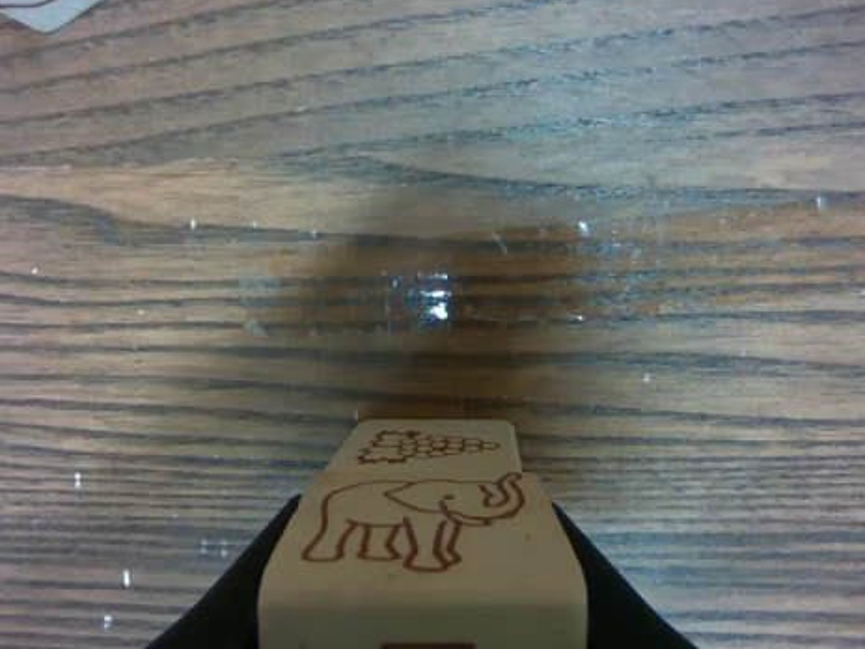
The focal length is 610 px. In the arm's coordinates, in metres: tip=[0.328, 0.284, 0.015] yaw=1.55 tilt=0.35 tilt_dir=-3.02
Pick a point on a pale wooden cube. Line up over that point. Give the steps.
Pale wooden cube: at (420, 562)
Spot straight below the gripper: (447, 480)
Offset right in the image ≈ 0.000 m
Offset up in the image ≈ 0.011 m, after correcting for the viewing angle (in raw pixels, the point is below the landing spot)
Image right, in the arm's axes = (cos(yaw), sin(yaw)) = (cos(1.55), sin(1.55)) = (0.021, 1.000)
Image up, in the arm's axes = (-sin(yaw), cos(yaw)) = (-1.000, 0.021)
Move = offset right * image right + offset up * image up = 0.000 * (0.021, 1.000) + 0.011 * (-1.000, 0.021) = (-0.011, 0.000) m
Goal = tip + move = (0.328, 0.284) + (-0.011, 0.000) = (0.317, 0.284) m
Distance to move = sqrt((-0.011)^2 + 0.000^2) = 0.011 m
Lined up to begin with (within 0.02 m)? 0.011 < 0.02, so yes
